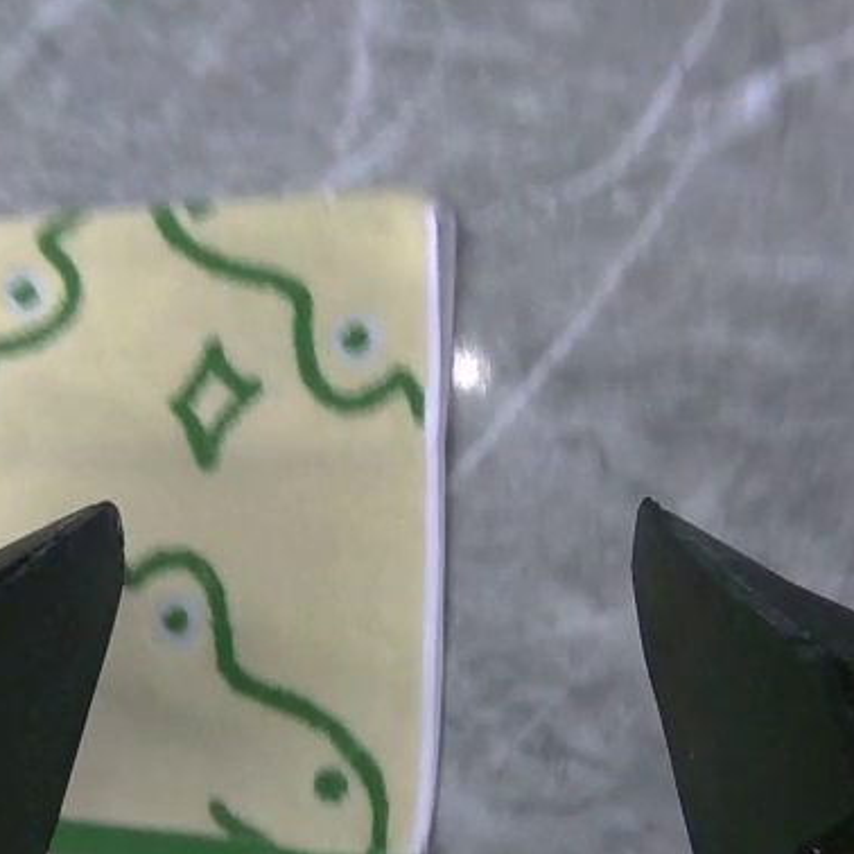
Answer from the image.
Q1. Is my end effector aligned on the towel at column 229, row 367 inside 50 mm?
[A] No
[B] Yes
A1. [A] No

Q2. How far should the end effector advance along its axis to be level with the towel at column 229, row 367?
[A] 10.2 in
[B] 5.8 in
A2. [B] 5.8 in

